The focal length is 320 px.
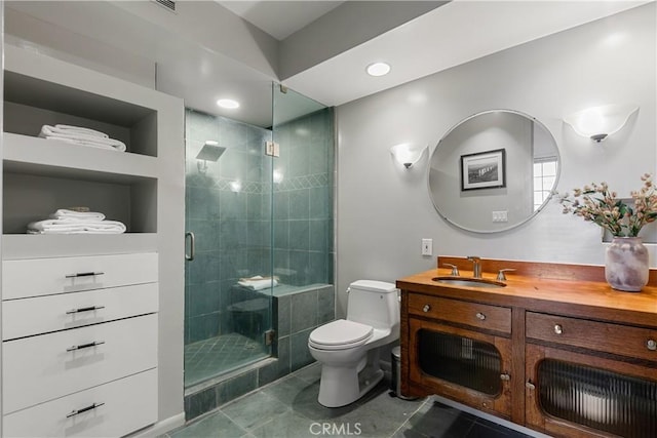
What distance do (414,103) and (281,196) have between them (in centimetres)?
128

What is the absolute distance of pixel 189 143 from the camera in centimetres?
282

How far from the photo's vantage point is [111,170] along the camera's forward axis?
1.65 meters

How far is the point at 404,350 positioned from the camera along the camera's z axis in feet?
5.74

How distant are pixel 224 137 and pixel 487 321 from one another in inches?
105

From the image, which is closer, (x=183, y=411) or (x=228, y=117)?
(x=183, y=411)

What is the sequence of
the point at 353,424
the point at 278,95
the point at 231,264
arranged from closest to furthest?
the point at 353,424, the point at 278,95, the point at 231,264

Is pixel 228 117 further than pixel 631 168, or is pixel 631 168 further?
pixel 228 117

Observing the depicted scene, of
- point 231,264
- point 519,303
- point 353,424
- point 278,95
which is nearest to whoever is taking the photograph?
point 519,303

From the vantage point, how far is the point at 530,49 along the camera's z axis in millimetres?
1860

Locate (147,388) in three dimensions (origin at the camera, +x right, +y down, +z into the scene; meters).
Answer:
(-1.00, 0.94, 1.74)

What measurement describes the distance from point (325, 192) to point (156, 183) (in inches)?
56.3

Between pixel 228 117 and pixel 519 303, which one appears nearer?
pixel 519 303

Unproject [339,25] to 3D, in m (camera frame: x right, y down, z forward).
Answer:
(0.07, -1.23, 2.00)

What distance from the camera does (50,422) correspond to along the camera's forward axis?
1438mm

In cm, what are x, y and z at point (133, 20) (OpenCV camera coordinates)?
(-102, -105, 166)

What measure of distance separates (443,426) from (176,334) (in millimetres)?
1677

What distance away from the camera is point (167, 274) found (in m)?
1.86

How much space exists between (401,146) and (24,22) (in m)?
2.20

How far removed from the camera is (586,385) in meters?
1.30

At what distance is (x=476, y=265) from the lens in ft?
6.21

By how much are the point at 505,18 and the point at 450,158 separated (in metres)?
0.82

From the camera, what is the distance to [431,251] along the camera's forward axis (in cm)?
225
